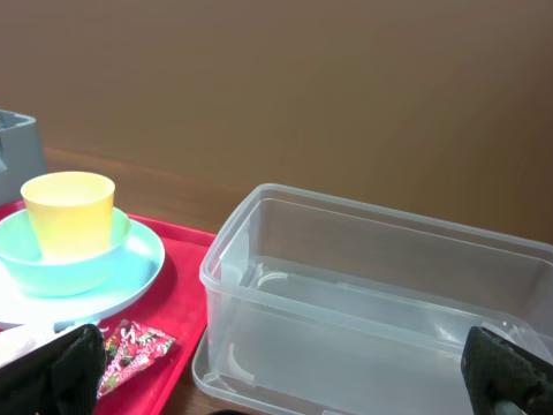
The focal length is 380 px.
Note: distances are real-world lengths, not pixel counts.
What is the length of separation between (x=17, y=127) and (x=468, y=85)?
0.581 metres

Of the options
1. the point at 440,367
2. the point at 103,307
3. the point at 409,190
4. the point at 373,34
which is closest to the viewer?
the point at 440,367

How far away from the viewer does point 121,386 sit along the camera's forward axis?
0.282 m

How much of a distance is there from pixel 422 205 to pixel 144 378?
45.9cm

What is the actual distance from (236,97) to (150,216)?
221mm

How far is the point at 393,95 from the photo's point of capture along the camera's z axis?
1.711 feet

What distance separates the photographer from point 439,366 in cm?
23.2

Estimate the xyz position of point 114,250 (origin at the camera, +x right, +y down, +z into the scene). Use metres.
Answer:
(-0.154, 0.041, 0.359)

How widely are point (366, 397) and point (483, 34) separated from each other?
1.493 ft

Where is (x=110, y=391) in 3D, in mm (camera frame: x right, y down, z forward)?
(-122, 135, 275)

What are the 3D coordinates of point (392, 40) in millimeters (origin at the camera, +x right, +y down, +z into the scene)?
(155, -223, 494)

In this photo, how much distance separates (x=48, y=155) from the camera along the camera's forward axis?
653mm

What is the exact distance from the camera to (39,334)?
0.920 ft

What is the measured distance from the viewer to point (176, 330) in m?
0.338

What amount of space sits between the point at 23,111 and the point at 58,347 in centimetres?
75.3

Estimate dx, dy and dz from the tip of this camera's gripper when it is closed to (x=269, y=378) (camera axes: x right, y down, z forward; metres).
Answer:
(-0.007, 0.097, 0.193)

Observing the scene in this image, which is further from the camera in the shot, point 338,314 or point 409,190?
point 409,190

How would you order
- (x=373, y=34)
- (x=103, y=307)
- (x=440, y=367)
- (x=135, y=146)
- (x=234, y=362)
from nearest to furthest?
(x=440, y=367)
(x=234, y=362)
(x=103, y=307)
(x=373, y=34)
(x=135, y=146)

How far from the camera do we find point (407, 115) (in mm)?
529

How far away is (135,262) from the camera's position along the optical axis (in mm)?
408

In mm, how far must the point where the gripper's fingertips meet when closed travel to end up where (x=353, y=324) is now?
150

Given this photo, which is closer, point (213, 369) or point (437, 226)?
point (213, 369)

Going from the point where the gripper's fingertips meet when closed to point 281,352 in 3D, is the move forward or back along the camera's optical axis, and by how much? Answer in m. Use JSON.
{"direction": "forward", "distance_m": 0.170}

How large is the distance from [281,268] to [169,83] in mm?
352

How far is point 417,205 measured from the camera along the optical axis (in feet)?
1.905

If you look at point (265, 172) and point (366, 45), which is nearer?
point (366, 45)

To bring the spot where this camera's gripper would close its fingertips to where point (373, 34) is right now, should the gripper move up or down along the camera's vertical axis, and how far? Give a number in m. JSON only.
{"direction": "up", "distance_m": 0.267}
